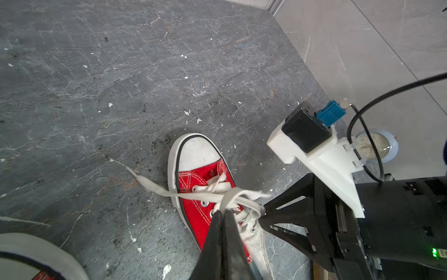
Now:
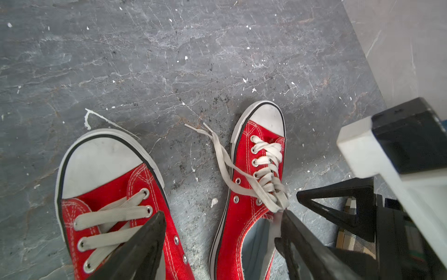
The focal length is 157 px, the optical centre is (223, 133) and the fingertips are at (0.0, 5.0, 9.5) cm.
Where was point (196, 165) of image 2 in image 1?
[136, 231]
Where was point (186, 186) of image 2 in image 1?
[125, 265]
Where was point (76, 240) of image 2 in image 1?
out of view
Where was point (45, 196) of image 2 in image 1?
out of view
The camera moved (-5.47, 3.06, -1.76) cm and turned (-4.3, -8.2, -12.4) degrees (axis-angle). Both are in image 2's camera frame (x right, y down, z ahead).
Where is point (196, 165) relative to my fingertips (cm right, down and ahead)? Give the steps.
Match in image 1: (136, 231)
Lens distortion: small
Without the rotation = (136, 231) rotated by (4.3, 8.2, 12.4) degrees = (150, 193)
Parallax in x = 150 - 196 = -46 px
Pixels from centre = 150 - 223 = -73 px
Depth = (focal length * move right - pixels from centre * move ahead) / parallax = (157 * (-5.47) - (-73) * (-1.76)) / (-46) = (-858.79 - 128.48) / (-46) = -987.27 / (-46) = 21.5 cm
Right of the camera ≈ -3.7 cm
Down from the camera ≈ 4.0 cm
From the fingertips = (right, down, depth) - fingertips = (-3.7, 4.0, 21.5) - (0.0, 5.0, 9.5) = (-3.7, -1.0, 12.0) cm
Would the fingertips close on that exact spot? no
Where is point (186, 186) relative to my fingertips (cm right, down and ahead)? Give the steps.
Match in image 1: (125, 265)
Lens distortion: small
Without the rotation = (125, 265) rotated by (4.3, 8.2, 12.4) degrees = (137, 218)
Parallax in x = 137 - 186 = -49 px
Pixels from centre = 137 - 223 = -86 px
Depth = (focal length * move right - pixels from centre * move ahead) / parallax = (157 * (-5.47) - (-86) * (-1.76)) / (-49) = (-858.79 - 151.36) / (-49) = -1010.15 / (-49) = 20.6 cm
Right of the camera ≈ -4.8 cm
Down from the camera ≈ 6.5 cm
From the fingertips = (right, down, depth) - fingertips = (-4.8, 6.5, 20.6) - (0.0, 5.0, 9.5) = (-4.8, 1.5, 11.1) cm
Would the fingertips close on that exact spot? no
